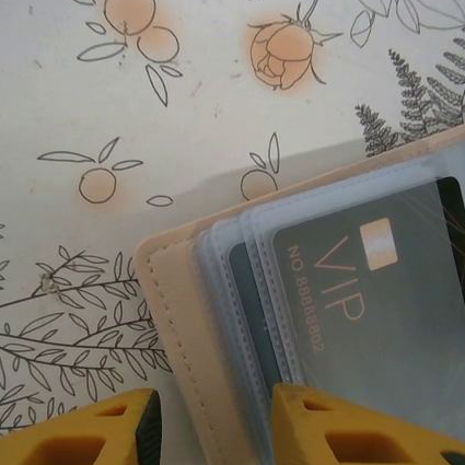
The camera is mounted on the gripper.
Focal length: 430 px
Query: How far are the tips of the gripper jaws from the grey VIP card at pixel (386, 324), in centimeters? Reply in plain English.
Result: The grey VIP card at pixel (386, 324) is located 4.5 centimeters from the end effector's fingertips.
